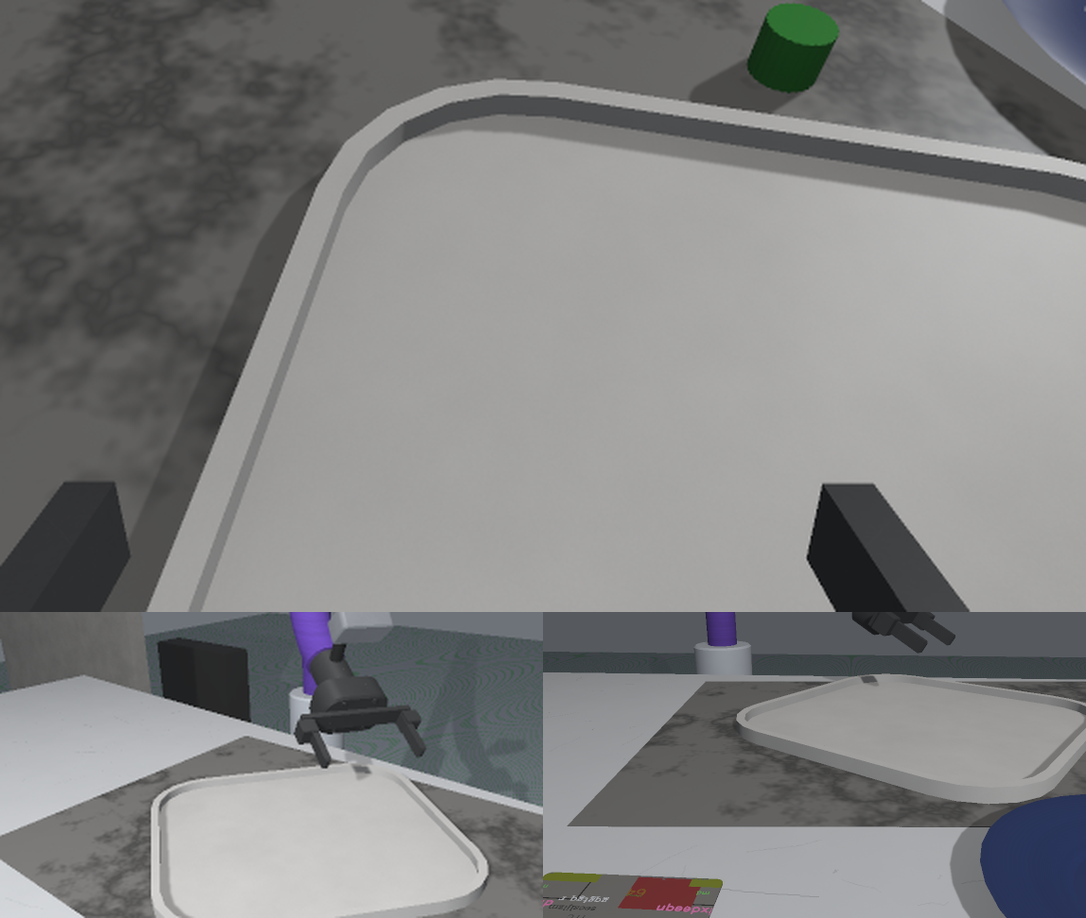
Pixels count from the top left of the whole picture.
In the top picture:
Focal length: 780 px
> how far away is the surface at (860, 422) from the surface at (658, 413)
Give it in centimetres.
5.0 cm
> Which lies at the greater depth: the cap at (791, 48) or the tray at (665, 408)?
the cap
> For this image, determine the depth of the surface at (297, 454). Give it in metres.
0.173 m
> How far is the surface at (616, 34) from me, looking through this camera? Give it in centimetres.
28.7 cm
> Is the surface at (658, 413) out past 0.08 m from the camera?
yes
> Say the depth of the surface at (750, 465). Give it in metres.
0.189 m
